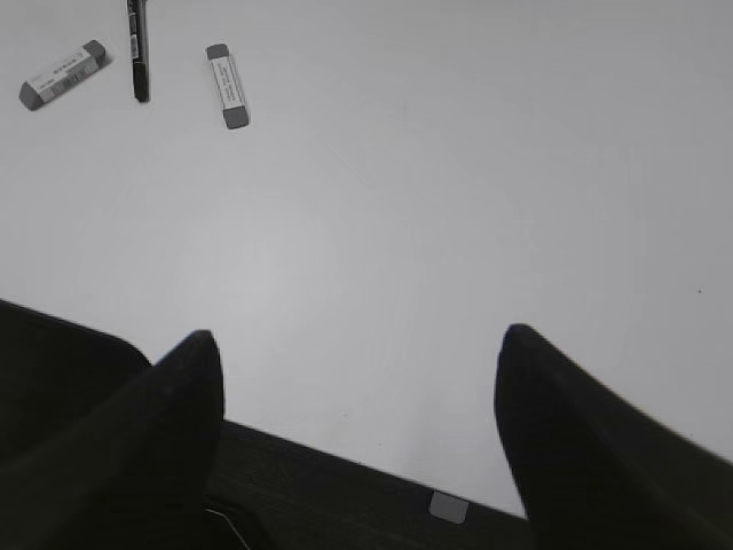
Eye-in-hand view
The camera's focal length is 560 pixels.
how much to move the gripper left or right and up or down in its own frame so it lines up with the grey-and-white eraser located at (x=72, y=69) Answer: 19.0 cm to the left, 2.8 cm up
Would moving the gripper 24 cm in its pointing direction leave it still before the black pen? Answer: yes
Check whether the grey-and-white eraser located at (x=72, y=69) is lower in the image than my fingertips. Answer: no
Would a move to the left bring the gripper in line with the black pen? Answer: yes
